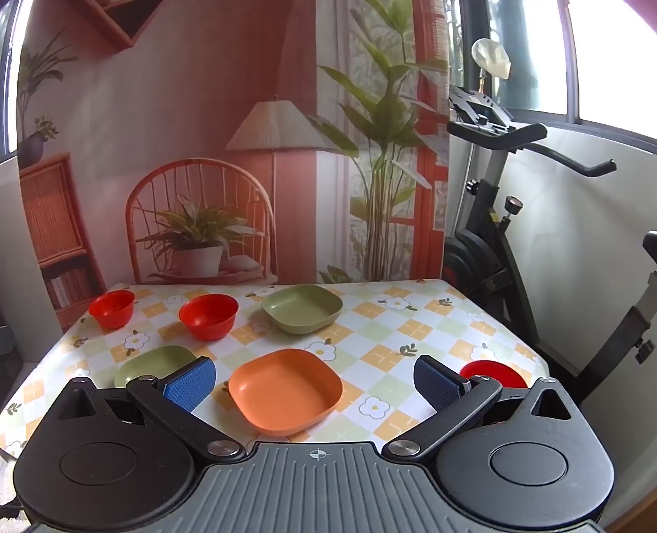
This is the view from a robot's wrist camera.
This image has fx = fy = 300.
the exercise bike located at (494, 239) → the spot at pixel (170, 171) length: 91 cm.
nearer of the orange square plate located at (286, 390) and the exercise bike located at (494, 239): The orange square plate.
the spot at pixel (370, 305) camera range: 66 cm.
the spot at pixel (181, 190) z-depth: 70 cm.
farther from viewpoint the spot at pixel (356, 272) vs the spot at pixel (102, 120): The spot at pixel (356, 272).
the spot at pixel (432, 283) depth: 75 cm.
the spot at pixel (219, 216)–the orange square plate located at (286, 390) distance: 52 cm.
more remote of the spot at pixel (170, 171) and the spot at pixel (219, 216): The spot at pixel (219, 216).
